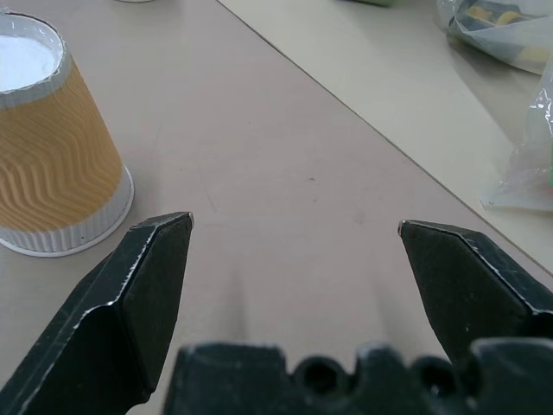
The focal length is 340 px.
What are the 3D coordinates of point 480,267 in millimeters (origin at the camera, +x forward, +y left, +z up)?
(69, -42, -13)

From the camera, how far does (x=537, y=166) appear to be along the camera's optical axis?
241 mm

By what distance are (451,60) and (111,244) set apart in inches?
14.83

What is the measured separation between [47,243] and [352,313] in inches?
5.99

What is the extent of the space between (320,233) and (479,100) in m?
0.238

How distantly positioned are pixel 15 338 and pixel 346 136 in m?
0.234

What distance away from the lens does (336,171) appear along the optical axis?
0.780ft

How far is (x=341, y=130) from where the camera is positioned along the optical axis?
266mm

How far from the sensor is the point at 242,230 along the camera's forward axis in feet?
0.645

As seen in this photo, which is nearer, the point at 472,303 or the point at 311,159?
the point at 472,303

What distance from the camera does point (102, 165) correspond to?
0.518 ft

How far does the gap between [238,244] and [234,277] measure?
0.068 feet

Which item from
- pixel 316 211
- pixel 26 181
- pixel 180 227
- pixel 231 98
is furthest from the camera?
pixel 231 98

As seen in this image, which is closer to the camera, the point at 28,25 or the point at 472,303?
the point at 472,303

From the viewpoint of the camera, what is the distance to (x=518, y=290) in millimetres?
62

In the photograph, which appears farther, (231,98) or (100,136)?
(231,98)

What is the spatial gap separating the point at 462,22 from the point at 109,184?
14.93 inches

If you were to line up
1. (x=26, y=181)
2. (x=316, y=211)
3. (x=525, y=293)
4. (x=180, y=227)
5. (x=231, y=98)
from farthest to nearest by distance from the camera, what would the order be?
(x=231, y=98)
(x=316, y=211)
(x=26, y=181)
(x=180, y=227)
(x=525, y=293)

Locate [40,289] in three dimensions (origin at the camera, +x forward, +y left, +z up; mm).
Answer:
(162, 113, -40)

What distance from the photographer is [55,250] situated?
0.536ft

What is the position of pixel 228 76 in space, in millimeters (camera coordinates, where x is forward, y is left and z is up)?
(285, 38, 109)

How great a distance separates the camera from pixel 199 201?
0.671ft

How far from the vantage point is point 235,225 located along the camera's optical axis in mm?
198
